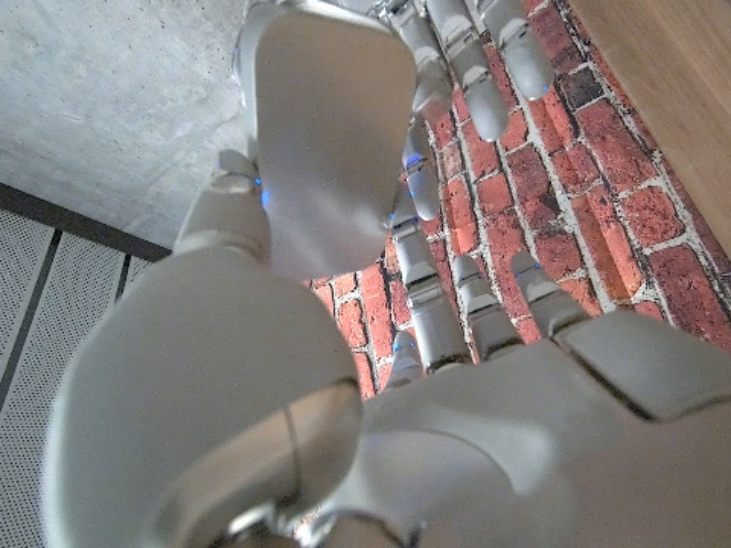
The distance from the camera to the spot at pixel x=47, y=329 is 1099 millimeters.
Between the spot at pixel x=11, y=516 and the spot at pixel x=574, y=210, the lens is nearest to the spot at pixel x=574, y=210.
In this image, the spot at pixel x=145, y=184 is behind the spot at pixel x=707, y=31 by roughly 929 millimeters.
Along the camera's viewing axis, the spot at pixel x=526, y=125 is 657 millimeters out.
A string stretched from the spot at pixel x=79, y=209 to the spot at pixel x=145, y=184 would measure 252 millimeters.
